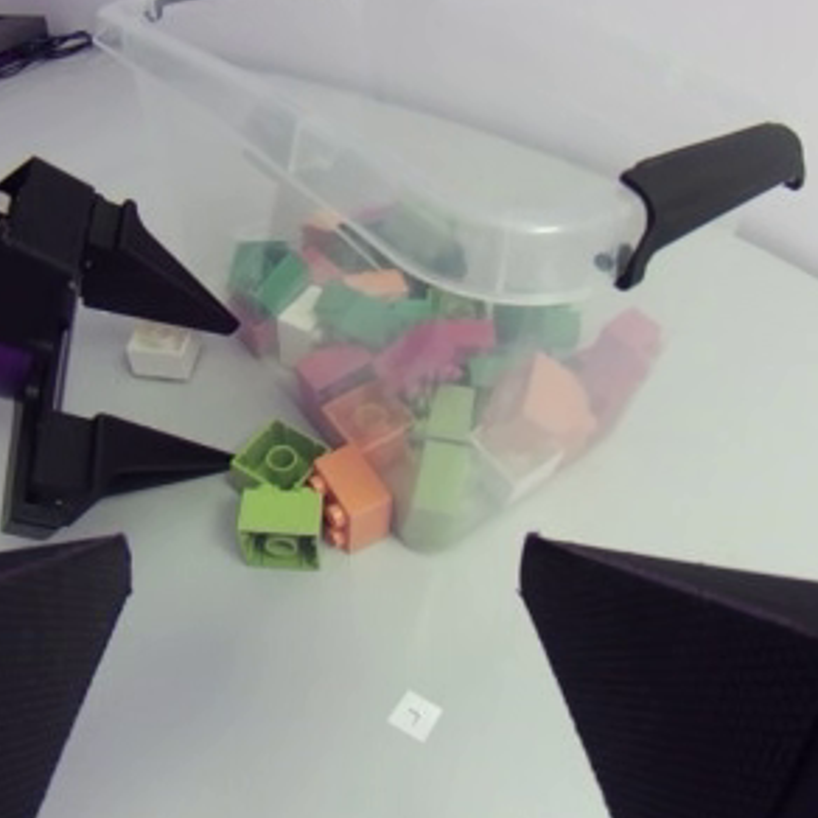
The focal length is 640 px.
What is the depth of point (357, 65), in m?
0.37
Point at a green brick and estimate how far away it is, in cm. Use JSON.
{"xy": [281, 458], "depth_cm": 27.5}
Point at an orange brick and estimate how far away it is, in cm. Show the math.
Location: (354, 494)
Edges: (341, 445), (364, 546)
Apparent span = √((364 - 341)² + (546 - 445)²) = 104 px
Real span ≈ 4.3 cm
Depth = focal length × real span / apparent span = 640 × 4.3 / 104 = 26.5 cm
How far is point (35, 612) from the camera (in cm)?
6.8
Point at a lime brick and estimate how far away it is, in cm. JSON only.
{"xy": [281, 525], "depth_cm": 24.0}
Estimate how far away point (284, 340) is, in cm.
29.7
